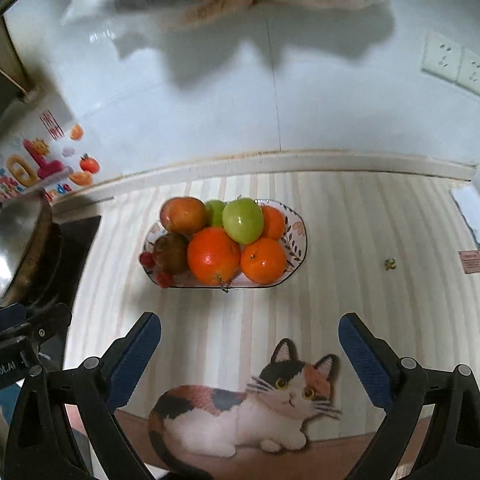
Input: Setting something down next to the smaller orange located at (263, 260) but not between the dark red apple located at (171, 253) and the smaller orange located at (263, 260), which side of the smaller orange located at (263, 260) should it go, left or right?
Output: right
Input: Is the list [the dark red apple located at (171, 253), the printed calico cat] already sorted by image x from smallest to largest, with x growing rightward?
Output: yes
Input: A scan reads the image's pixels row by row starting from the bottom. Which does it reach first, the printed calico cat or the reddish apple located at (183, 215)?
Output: the printed calico cat
